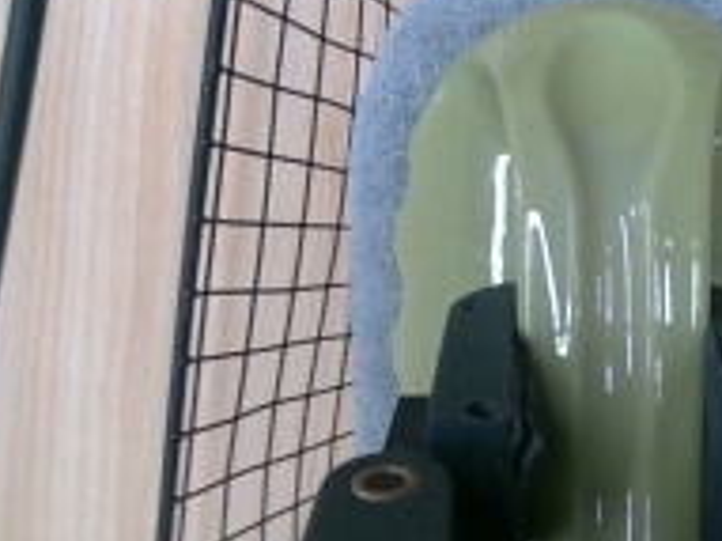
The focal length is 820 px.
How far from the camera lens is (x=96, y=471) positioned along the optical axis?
0.292m

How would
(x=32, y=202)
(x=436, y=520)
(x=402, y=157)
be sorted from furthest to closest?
(x=32, y=202)
(x=402, y=157)
(x=436, y=520)

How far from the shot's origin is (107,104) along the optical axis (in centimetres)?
28.2

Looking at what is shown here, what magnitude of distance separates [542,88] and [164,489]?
10.6cm

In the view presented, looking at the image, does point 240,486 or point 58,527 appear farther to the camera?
point 58,527

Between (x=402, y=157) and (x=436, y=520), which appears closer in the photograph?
(x=436, y=520)

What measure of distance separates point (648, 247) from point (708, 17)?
0.123 feet

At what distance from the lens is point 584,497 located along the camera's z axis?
8.3 cm

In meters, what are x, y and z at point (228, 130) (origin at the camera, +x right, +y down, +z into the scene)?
(-0.037, -0.040, 0.252)

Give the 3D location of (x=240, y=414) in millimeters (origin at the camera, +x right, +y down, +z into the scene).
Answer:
(-34, 42, 247)

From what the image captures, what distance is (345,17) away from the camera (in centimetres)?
23.0

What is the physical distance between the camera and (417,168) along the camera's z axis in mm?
106

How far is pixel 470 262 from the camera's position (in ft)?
0.323

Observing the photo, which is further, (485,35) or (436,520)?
(485,35)

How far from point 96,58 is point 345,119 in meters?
0.098

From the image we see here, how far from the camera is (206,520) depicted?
0.874 ft

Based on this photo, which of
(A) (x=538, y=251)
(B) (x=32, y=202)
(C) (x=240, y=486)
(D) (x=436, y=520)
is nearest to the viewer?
(D) (x=436, y=520)

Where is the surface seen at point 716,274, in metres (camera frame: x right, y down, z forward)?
(0.043, 0.000, 0.095)

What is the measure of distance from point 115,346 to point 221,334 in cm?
4.6

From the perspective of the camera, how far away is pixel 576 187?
0.276ft

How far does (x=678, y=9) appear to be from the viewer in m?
0.097

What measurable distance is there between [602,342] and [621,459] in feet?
0.041
